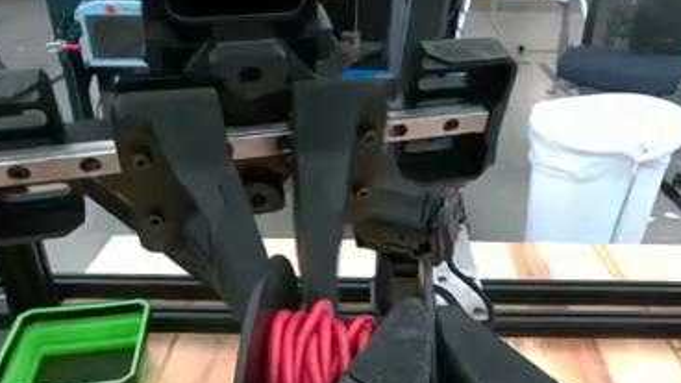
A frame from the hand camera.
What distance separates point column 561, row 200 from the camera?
1670 mm
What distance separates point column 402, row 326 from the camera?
92 mm
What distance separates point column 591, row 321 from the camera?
566 mm
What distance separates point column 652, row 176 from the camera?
1636 mm
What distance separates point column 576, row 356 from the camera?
544 mm
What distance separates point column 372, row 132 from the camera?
181 mm
